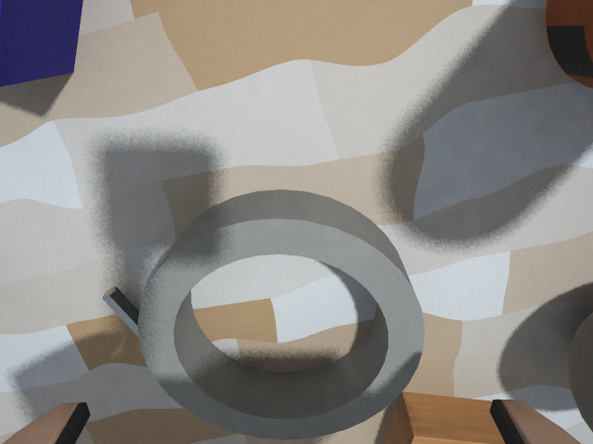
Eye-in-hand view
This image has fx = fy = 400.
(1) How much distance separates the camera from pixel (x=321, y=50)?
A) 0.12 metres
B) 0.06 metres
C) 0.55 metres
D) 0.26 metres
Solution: A)
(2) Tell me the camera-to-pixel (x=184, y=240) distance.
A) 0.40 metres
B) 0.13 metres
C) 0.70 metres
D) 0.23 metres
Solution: B)
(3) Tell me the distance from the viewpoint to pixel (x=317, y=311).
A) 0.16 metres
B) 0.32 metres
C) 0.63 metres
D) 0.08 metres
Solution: A)
